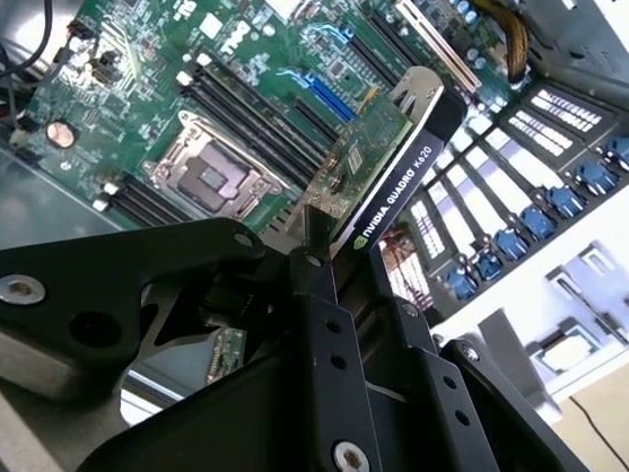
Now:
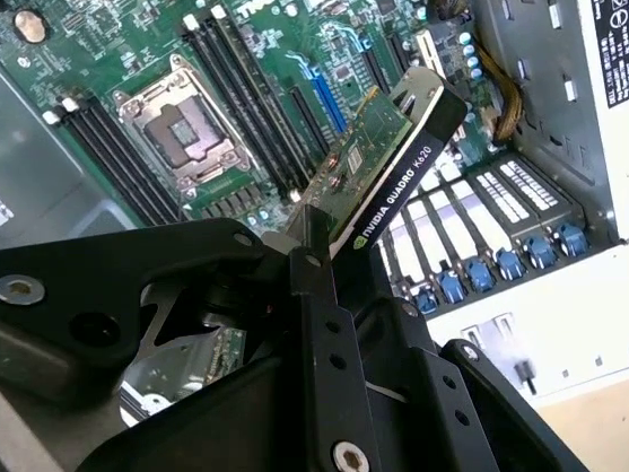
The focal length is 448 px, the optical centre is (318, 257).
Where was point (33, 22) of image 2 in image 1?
[61, 129]
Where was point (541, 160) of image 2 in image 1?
[572, 79]
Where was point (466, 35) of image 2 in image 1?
out of view
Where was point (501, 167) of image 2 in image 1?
[533, 101]
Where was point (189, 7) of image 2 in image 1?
[178, 65]
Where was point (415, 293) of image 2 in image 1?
[475, 260]
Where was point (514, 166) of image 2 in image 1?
[546, 95]
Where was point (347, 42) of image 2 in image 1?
[331, 38]
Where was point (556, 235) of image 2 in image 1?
[609, 153]
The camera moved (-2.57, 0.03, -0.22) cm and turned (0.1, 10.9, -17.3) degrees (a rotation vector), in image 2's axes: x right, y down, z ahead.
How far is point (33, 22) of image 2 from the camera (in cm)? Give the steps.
Same point in image 1: (61, 129)
Lens distortion: small
Corrected for the turn = (61, 129) rotated by (-0.1, -10.9, 17.3) degrees = (-6, 19)
Disparity in x = -6 - 33 = -39 px
Pixels from centre = -6 - 318 = -324 px
Depth = (focal length * move right - pixels from centre * move ahead) / disparity = (448 * (-2.57) - (-324) * (-0.22)) / (-39) = (-1151.36 - 71.28) / (-39) = -1222.64 / (-39) = 31.3 cm
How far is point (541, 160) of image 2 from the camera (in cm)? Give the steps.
Same point in image 1: (572, 79)
Lens distortion: small
Corrected for the turn = (572, 79) rotated by (-0.1, -10.9, 17.3) degrees = (506, 160)
Disparity in x = 506 - 541 = -35 px
Pixels from centre = 506 - 318 = 188 px
Depth = (focal length * move right - pixels from centre * move ahead) / disparity = (448 * (-2.57) - 188 * (-0.22)) / (-35) = (-1151.36 - (-41.36)) / (-35) = -1110 / (-35) = 31.7 cm
